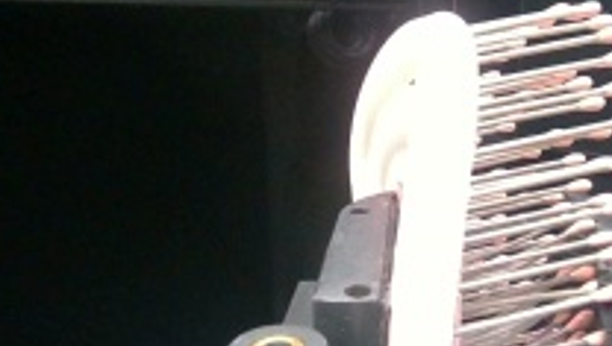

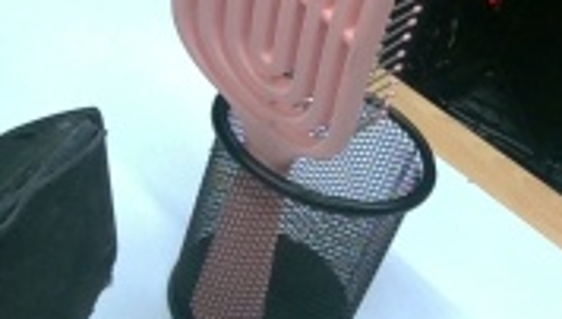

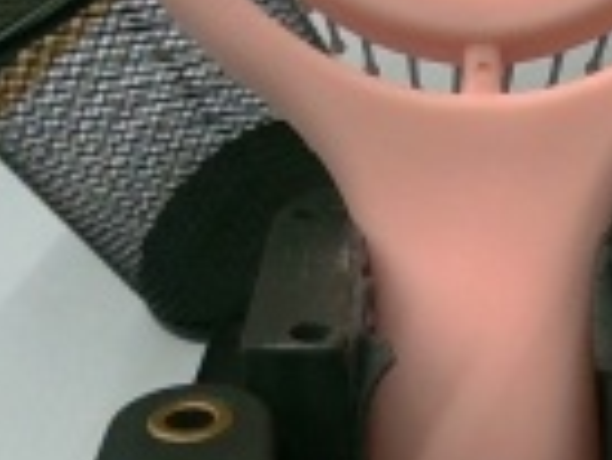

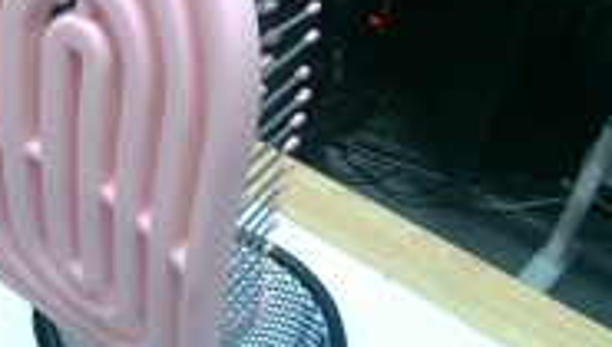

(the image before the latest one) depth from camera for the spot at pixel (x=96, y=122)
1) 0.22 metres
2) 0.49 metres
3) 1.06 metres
1) 0.22 metres
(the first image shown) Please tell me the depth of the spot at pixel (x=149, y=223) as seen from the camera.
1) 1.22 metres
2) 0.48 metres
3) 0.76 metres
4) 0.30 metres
1) 1.22 metres
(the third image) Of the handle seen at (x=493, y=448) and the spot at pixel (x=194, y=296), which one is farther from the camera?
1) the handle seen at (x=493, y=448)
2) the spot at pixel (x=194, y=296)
2) the spot at pixel (x=194, y=296)
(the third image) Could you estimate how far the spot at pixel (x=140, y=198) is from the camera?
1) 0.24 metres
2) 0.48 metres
1) 0.24 metres
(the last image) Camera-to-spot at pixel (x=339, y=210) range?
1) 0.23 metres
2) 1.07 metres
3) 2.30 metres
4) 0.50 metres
4) 0.50 metres
